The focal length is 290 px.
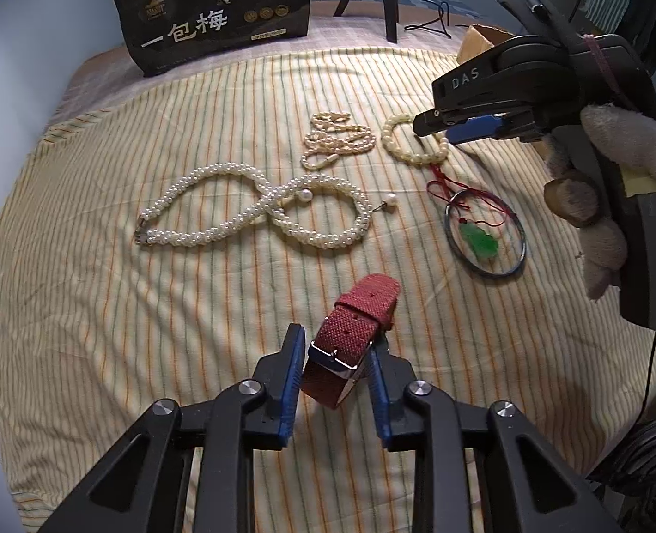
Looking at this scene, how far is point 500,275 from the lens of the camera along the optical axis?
0.545 feet

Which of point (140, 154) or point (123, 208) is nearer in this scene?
point (123, 208)

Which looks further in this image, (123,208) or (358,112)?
(358,112)

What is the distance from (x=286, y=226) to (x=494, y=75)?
0.472ft

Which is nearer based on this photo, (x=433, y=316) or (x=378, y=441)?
(x=378, y=441)

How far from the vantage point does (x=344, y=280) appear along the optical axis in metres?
0.17

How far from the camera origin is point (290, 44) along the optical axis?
0.28 metres

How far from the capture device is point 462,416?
2.40 inches

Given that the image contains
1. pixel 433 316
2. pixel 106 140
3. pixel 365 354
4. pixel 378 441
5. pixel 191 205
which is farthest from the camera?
pixel 106 140

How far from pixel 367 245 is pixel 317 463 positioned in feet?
0.43

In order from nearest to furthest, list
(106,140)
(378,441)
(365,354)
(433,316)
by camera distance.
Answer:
(365,354)
(378,441)
(433,316)
(106,140)

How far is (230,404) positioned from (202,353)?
0.314ft

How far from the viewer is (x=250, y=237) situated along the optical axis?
0.17 metres

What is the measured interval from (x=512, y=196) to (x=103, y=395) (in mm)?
337

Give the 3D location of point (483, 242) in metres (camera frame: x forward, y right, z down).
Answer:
(0.175, 0.108, -0.016)

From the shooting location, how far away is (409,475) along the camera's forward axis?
0.12 metres

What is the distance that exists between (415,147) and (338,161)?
2.57 inches

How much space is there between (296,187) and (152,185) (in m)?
0.12

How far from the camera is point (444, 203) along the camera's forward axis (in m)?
0.19

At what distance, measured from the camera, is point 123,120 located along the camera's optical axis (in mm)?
213

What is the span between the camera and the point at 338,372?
99 mm

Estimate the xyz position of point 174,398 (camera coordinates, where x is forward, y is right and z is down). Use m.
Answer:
(0.135, -0.089, 0.077)

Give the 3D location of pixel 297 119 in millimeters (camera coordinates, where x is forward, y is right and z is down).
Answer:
(215, -26, -123)
